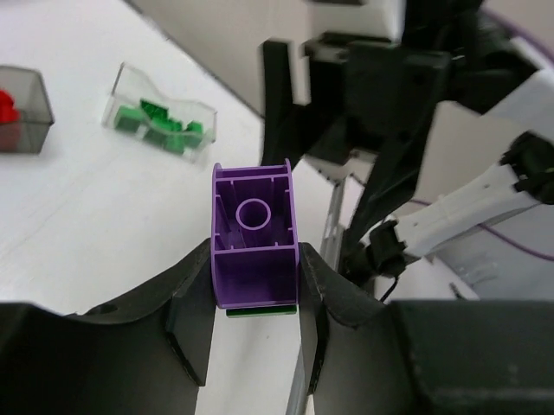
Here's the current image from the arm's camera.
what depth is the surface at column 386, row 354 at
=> approximately 4.1 cm
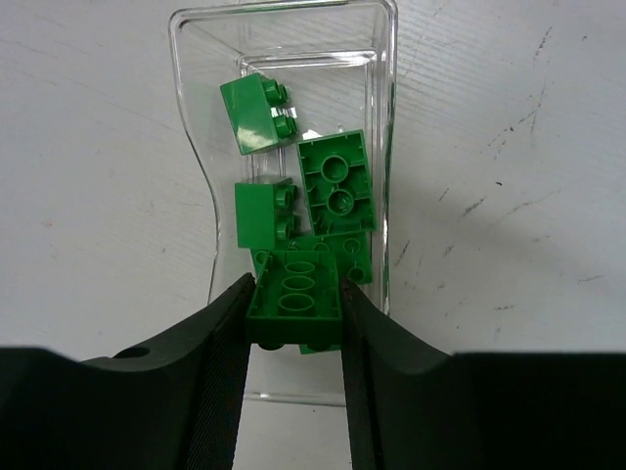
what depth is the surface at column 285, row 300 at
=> approximately 12.9 cm
